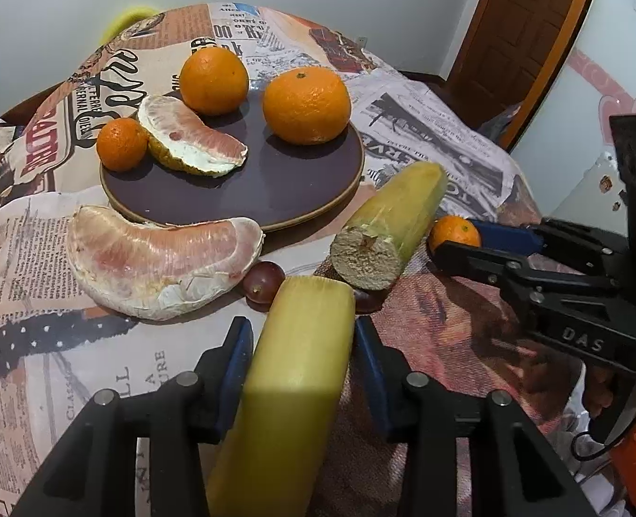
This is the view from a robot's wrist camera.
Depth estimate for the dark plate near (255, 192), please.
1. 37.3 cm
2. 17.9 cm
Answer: 2. 17.9 cm
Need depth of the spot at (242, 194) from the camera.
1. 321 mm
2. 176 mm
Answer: 2. 176 mm
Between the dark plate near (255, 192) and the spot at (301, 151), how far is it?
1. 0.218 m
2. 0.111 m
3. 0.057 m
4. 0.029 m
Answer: 3. 0.057 m
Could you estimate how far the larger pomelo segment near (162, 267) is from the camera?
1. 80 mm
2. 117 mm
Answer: 2. 117 mm
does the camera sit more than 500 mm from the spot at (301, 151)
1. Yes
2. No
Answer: 2. No
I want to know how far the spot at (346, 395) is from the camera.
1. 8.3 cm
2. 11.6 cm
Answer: 2. 11.6 cm
